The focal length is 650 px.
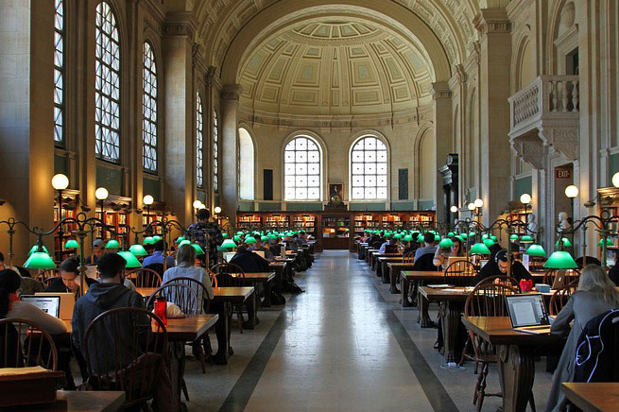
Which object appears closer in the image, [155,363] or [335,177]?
[155,363]

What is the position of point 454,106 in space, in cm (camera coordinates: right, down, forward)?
(678, -466, 3032)

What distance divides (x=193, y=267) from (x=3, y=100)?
633cm

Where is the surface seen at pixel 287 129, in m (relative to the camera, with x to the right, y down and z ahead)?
(-1.30, -4.56, 39.14)

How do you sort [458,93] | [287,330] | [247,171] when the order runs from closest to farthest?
[287,330] < [458,93] < [247,171]

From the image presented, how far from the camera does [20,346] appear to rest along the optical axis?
13.3 ft

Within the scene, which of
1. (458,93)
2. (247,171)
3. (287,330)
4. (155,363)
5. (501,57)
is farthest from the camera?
(247,171)

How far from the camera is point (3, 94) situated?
1122 centimetres

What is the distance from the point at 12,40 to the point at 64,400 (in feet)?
32.8

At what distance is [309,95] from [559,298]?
33392 millimetres

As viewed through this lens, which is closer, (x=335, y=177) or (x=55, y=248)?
(x=55, y=248)

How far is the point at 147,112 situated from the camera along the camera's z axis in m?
21.2

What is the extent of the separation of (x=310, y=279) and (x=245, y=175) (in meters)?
20.1

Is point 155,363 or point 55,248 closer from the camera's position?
point 155,363

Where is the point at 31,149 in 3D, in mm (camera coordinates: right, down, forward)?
(-4769, -958, 11261)

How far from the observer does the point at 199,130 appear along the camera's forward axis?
2784 centimetres

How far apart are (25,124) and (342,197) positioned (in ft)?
94.6

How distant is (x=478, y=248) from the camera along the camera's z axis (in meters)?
8.15

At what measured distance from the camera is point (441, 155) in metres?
30.7

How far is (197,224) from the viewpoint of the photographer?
40.1ft

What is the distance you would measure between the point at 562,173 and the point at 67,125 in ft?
39.6

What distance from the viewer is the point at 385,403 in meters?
5.57

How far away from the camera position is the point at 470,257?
1178 centimetres
